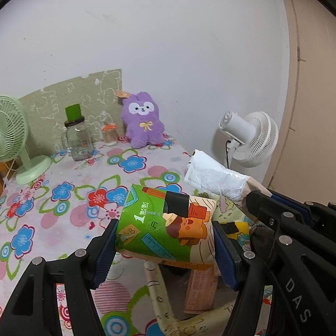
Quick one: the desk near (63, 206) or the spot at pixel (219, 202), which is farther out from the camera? The desk near (63, 206)
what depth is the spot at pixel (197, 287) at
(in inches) 6.0 inches
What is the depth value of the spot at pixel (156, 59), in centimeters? 52.2 centimeters
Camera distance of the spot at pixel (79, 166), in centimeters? 45.2 centimeters
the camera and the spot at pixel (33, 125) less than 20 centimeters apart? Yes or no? No
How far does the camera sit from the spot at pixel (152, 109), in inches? 21.3 inches
